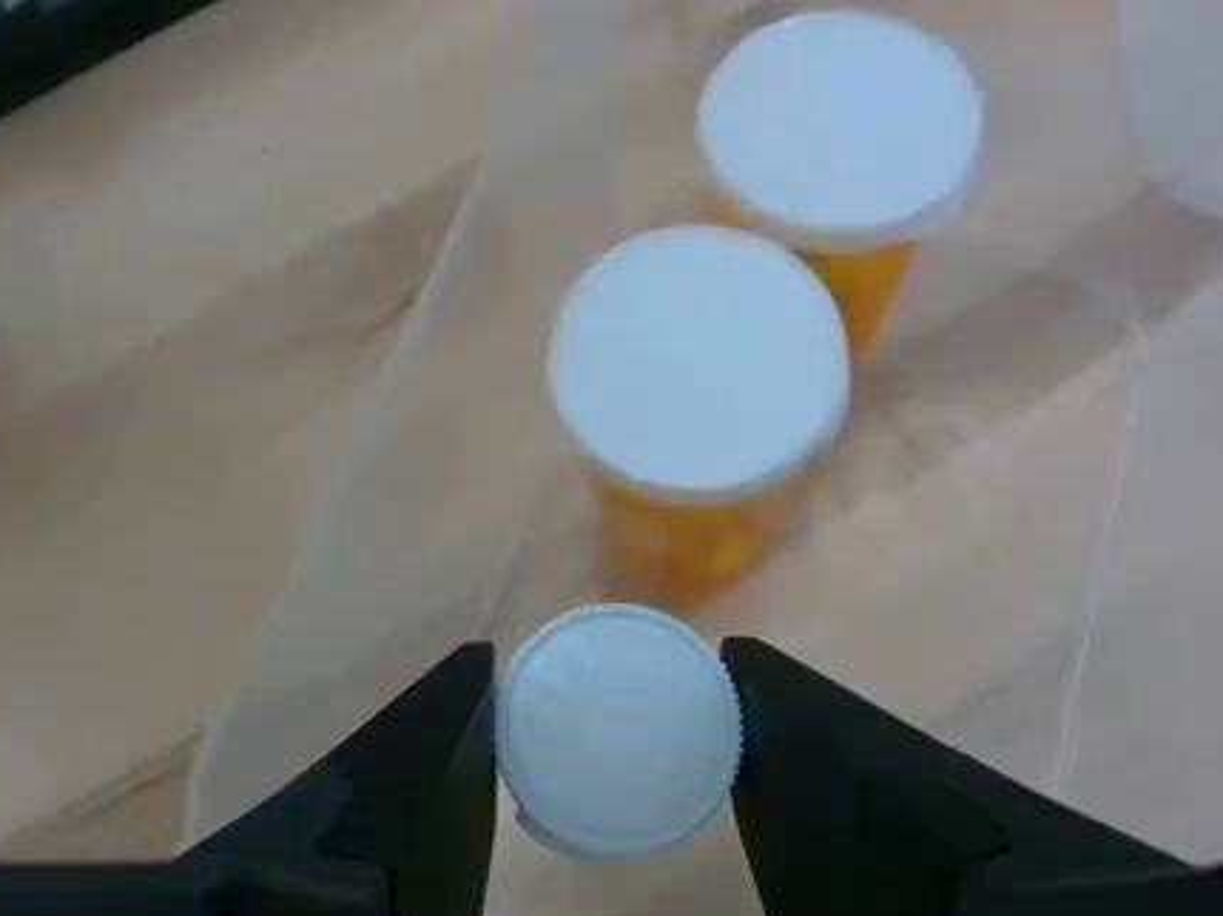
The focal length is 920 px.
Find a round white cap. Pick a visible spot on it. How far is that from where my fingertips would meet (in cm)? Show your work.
Where the fingertips would meet: at (606, 683), depth ≈ 11.0 cm
Round white cap: at (615, 726), depth ≈ 9.6 cm
Ahead = object depth - fingertip depth = 9.6 - 11.0 = -1.4 cm
Right of the fingertips ≈ 0.0 cm
Down from the fingertips ≈ 0.2 cm
Total distance = √(ahead² + right² + down²) = √((-1.4)² + 0.0² + 0.2²) = 1.4 cm
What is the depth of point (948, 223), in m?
0.221
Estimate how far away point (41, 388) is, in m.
0.231
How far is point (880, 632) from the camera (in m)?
0.193
